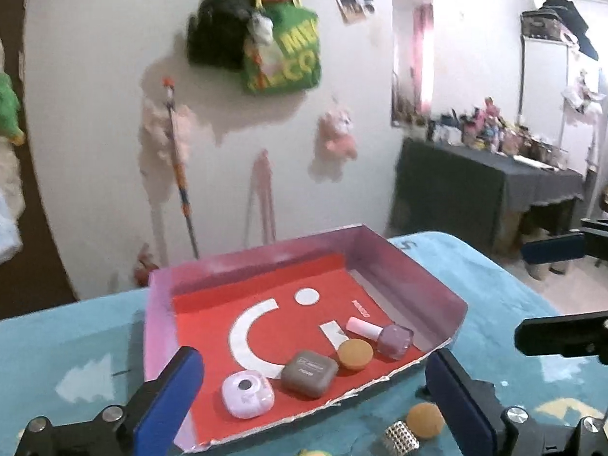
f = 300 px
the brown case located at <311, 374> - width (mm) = 48
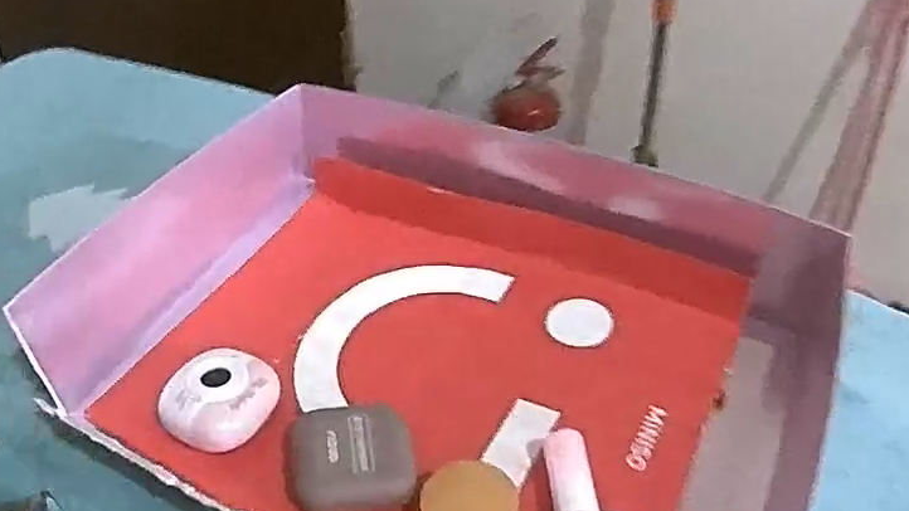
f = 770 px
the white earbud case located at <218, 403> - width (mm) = 46
